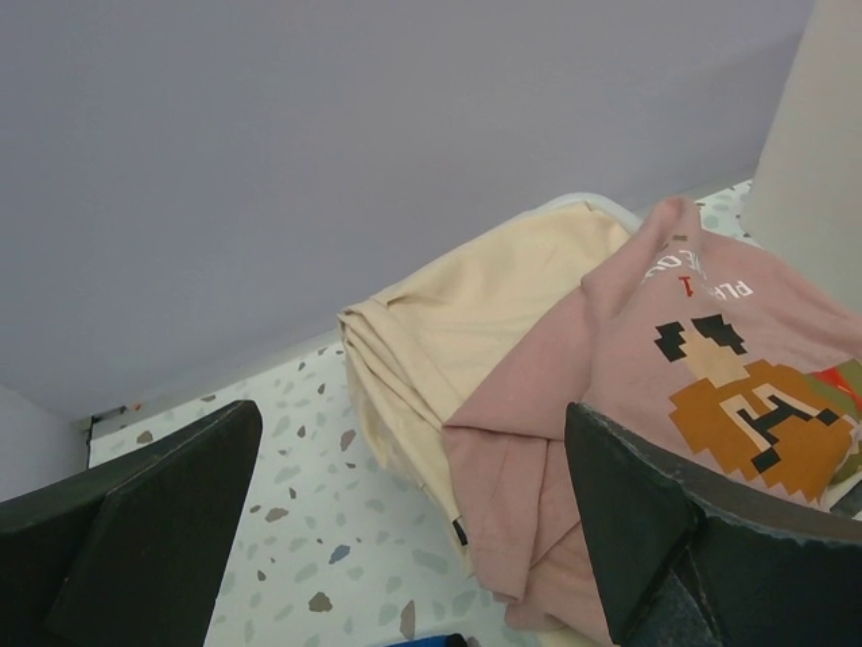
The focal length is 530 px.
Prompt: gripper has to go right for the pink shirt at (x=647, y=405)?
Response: yes

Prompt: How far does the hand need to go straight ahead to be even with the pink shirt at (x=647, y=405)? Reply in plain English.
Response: Looks like 5.6 centimetres.

